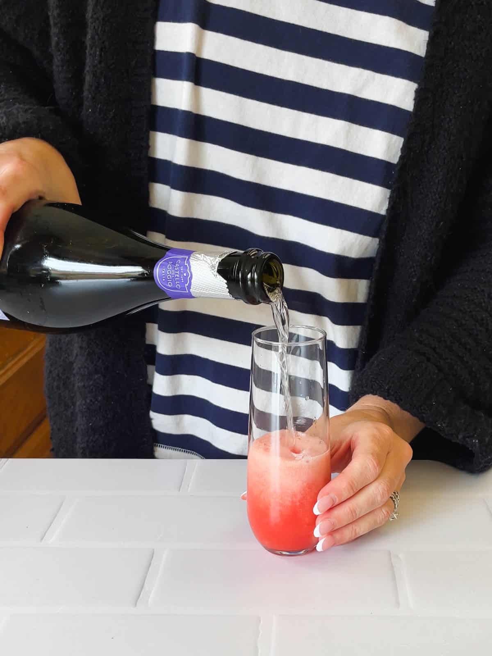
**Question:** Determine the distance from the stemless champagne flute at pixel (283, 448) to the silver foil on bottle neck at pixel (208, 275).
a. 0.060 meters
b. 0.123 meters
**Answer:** b. 0.123 meters

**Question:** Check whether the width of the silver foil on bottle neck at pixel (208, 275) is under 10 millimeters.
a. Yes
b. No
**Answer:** b. No

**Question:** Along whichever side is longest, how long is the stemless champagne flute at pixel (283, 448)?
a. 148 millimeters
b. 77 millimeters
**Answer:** a. 148 millimeters

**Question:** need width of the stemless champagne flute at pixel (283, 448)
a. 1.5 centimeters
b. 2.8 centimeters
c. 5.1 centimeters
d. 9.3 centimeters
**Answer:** c. 5.1 centimeters

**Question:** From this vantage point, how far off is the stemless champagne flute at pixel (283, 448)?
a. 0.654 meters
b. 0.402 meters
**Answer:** a. 0.654 meters

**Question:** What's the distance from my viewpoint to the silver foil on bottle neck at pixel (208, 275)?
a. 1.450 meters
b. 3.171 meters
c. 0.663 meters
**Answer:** c. 0.663 meters

